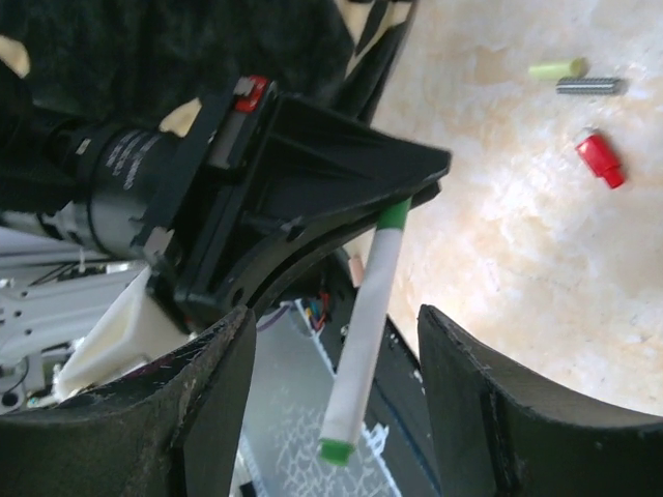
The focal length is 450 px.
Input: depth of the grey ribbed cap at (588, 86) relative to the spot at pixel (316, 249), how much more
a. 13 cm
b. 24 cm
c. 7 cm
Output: c
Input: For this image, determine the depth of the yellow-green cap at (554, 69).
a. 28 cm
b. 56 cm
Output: a
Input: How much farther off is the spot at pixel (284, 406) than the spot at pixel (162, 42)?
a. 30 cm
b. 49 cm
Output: a
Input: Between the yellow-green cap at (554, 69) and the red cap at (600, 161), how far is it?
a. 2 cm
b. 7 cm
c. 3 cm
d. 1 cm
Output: b
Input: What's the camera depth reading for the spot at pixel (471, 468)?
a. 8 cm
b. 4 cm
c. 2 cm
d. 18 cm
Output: a
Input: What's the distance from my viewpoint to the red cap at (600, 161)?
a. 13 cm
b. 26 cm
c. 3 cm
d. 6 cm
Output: b
